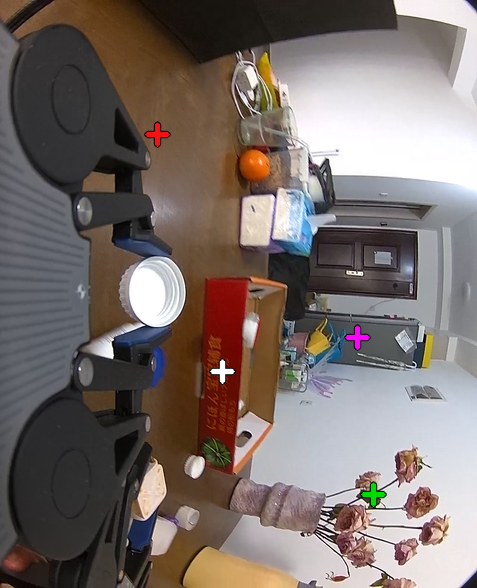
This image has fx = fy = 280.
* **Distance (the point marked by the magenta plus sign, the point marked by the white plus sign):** 284.9 cm
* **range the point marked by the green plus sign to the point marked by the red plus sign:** 75.9 cm
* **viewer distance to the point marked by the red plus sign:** 28.5 cm
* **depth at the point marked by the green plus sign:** 42.1 cm
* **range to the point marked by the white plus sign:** 39.8 cm
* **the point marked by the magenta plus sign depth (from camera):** 283.8 cm
